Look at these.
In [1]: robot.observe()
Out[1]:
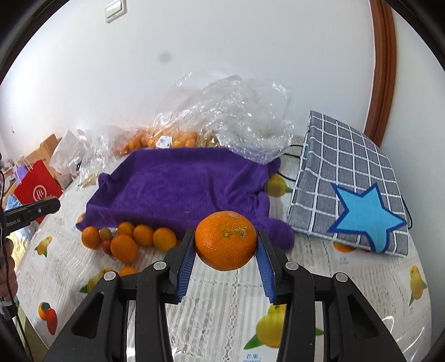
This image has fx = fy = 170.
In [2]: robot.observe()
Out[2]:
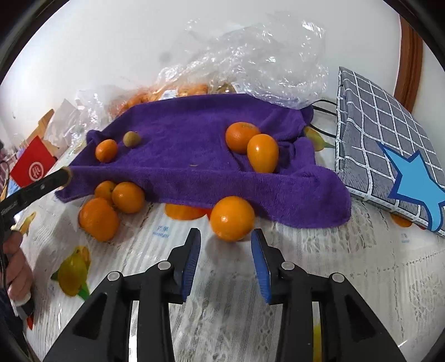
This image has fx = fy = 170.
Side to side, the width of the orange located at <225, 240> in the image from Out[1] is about 4 cm.
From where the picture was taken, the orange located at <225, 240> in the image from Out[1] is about 10 cm away.
